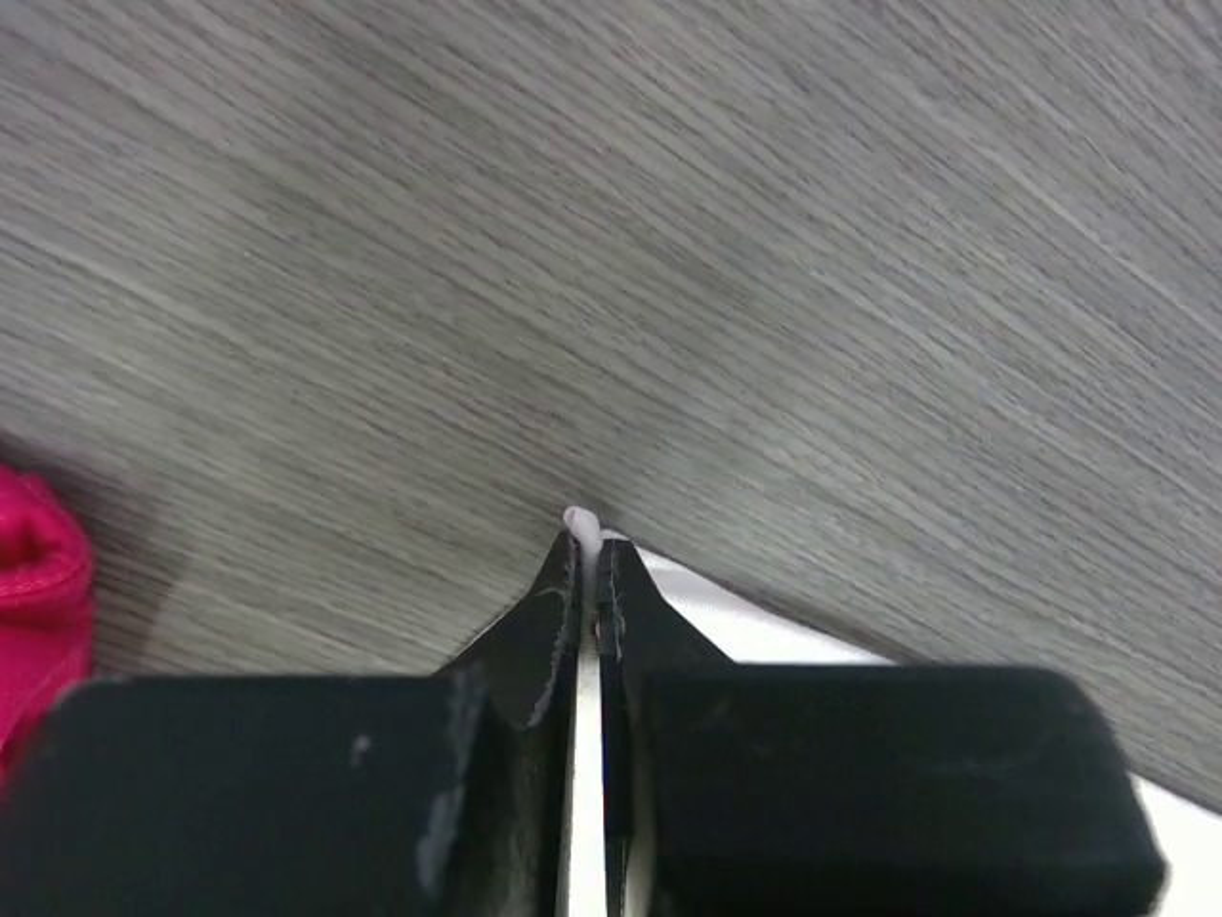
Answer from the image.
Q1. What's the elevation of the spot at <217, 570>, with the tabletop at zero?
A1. About 0.0 cm

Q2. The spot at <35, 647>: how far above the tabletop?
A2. About 2.4 cm

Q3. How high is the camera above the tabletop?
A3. About 14.0 cm

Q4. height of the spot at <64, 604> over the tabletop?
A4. About 1.7 cm

